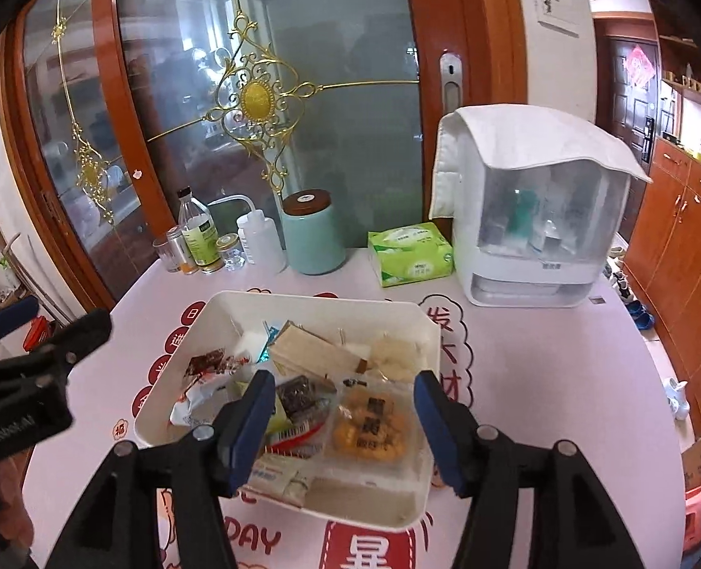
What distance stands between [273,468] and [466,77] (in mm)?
605

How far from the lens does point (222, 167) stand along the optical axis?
54.7 cm

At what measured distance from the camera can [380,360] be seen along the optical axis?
342mm

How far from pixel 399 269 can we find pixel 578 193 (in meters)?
0.308

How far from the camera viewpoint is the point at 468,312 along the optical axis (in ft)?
1.407

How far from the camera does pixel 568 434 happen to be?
250 mm

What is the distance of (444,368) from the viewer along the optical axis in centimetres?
36.0

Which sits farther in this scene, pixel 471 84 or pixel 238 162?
pixel 238 162

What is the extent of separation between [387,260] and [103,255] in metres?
1.066

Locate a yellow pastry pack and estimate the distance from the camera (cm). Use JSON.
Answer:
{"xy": [372, 429], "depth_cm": 24.1}

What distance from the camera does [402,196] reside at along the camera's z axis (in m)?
0.561

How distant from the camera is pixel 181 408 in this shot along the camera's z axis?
27.0 centimetres

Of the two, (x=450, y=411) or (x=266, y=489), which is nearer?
(x=450, y=411)

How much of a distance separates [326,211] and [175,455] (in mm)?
455

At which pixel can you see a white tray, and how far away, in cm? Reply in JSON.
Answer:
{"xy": [296, 301], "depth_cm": 37.1}

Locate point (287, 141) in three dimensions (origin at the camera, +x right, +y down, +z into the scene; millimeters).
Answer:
(-119, -278, 505)

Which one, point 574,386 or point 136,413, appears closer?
point 574,386

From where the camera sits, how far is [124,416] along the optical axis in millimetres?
328

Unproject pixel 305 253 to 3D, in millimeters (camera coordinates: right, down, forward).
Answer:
(-80, -55, 517)
